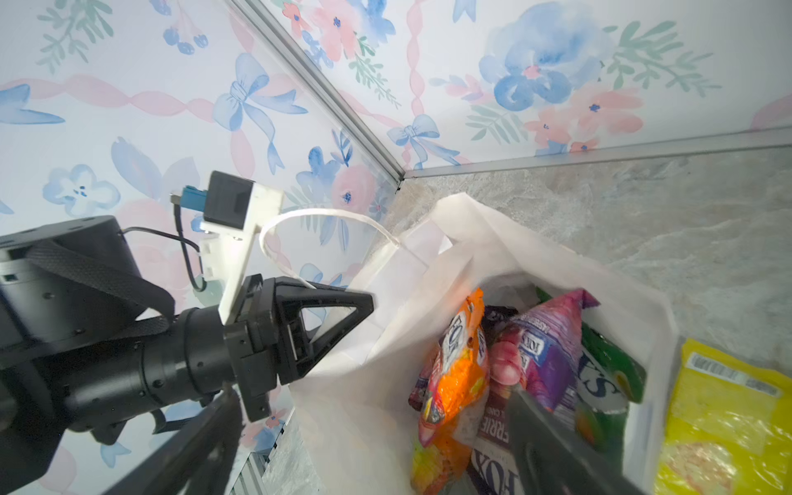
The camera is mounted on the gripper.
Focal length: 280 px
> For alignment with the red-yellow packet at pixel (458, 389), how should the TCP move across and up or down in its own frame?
Right: 60mm, down: 82mm
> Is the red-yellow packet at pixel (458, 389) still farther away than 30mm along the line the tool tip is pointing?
Yes
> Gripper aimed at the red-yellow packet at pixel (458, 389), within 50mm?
No
